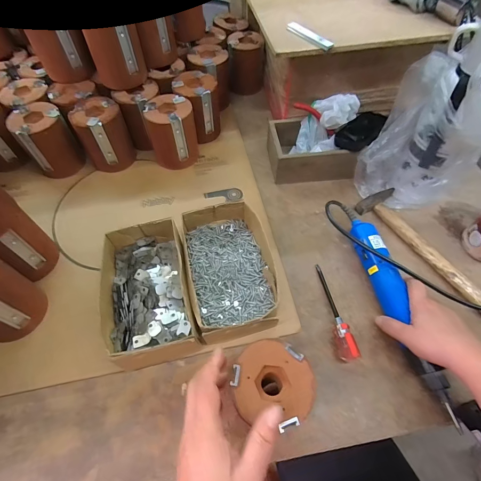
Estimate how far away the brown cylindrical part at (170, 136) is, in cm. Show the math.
Opposite edges: (165, 94), (178, 170)
True span across the view: about 13.4 cm
Apparent span = sqrt((178 - 165)^2 + (170 - 94)^2) = 77 px
Focal length: about 300 px
Depth = focal length * true span / apparent span = 300 * 13.4 / 77 = 52.2 cm
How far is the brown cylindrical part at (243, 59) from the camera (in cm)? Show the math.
Opposite edges: (245, 30), (250, 94)
True span across the view: about 14.3 cm
Apparent span = sqrt((250 - 245)^2 + (94 - 30)^2) = 64 px
Depth = focal length * true span / apparent span = 300 * 14.3 / 64 = 67.0 cm
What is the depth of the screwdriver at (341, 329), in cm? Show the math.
Opposite edges: (315, 265), (350, 361)
True span across the view: about 13.8 cm
Apparent span = sqrt((350 - 315)^2 + (361 - 265)^2) = 102 px
Depth = focal length * true span / apparent span = 300 * 13.8 / 102 = 40.6 cm
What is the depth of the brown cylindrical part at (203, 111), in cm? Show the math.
Opposite edges: (185, 71), (217, 137)
True span across the view: about 13.8 cm
Apparent span = sqrt((217 - 185)^2 + (137 - 71)^2) = 73 px
Depth = focal length * true span / apparent span = 300 * 13.8 / 73 = 56.7 cm
